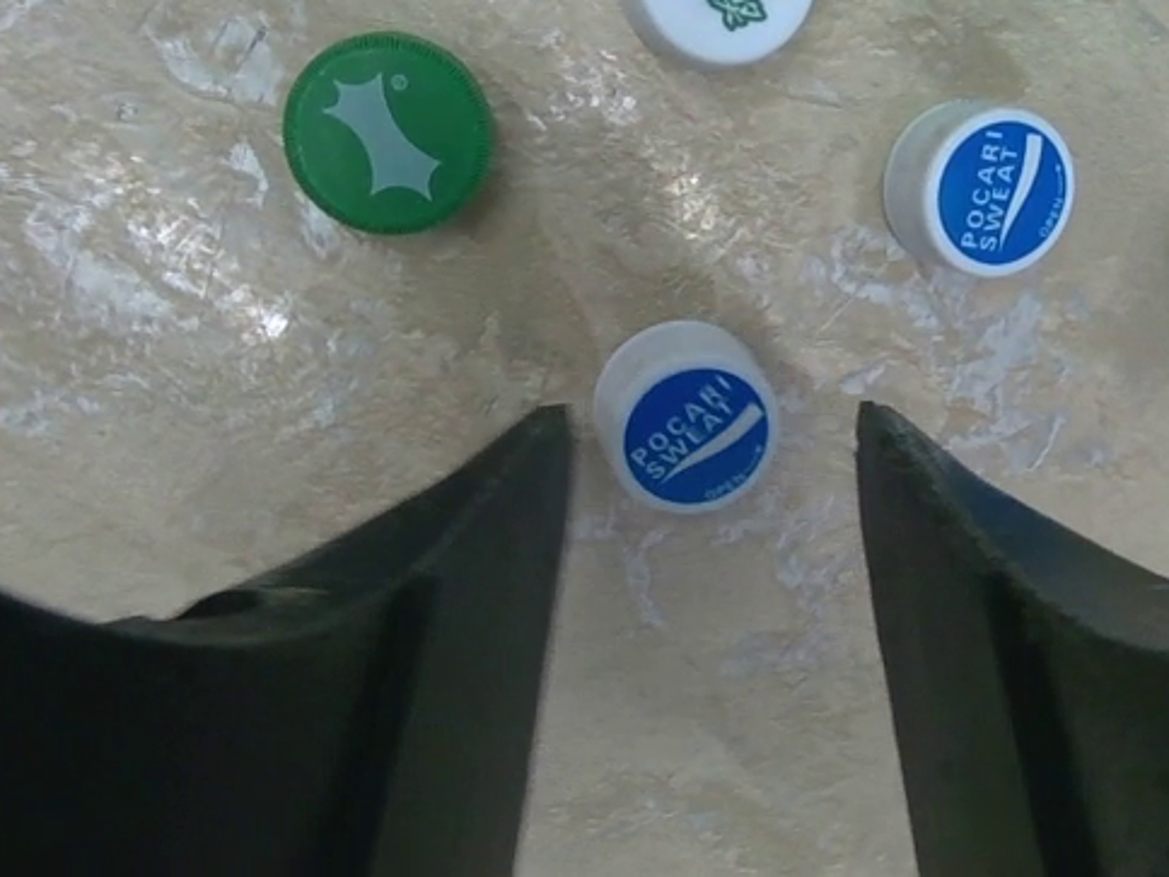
I'm curious, is the green cap seen at <387, 126> wider than 4 centimeters?
Answer:
No.
State which way the green cap seen at <387, 126> must move sideways for it to be horizontally centred in the photo.
Answer:
right
